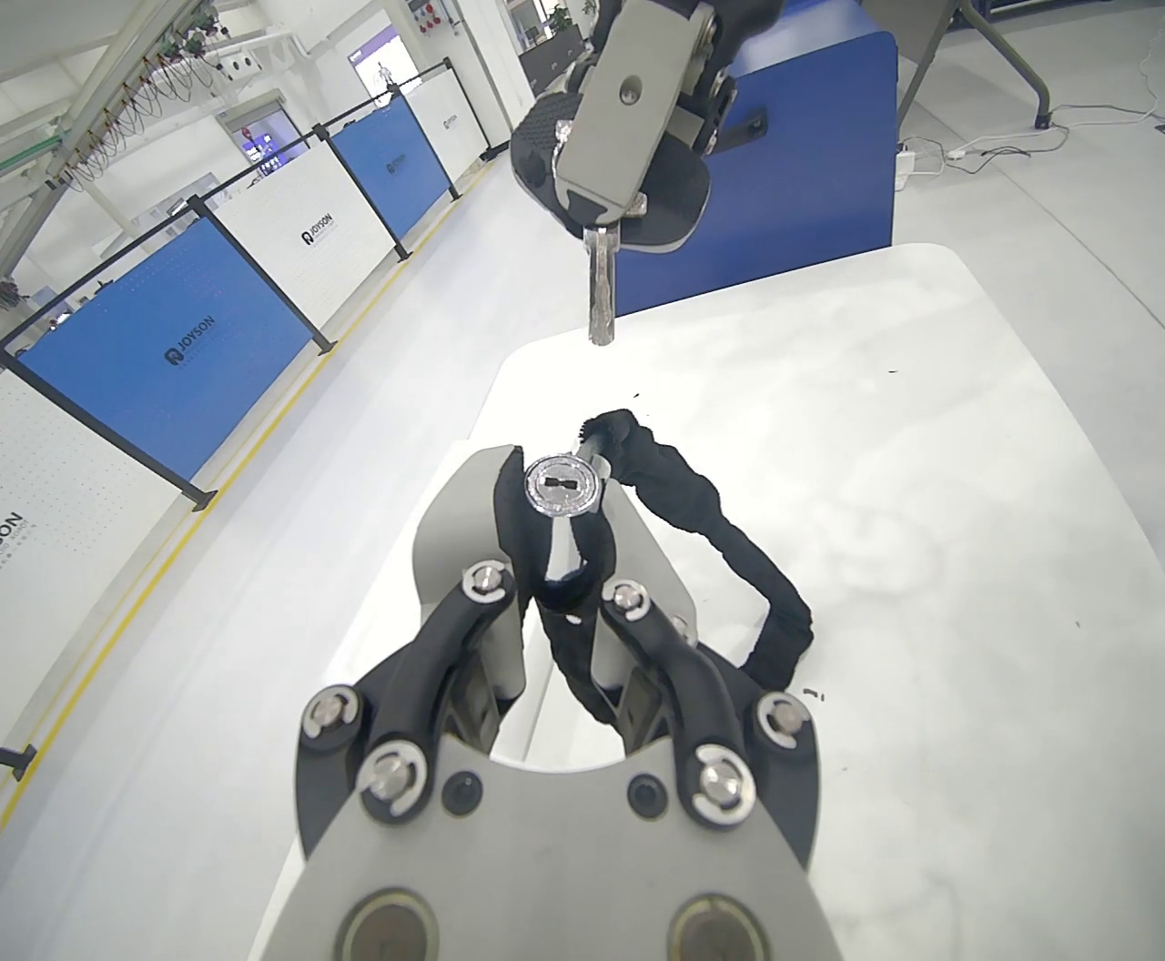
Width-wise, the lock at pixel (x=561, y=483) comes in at 1.8 cm.
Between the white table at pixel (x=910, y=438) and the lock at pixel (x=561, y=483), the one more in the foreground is the lock.
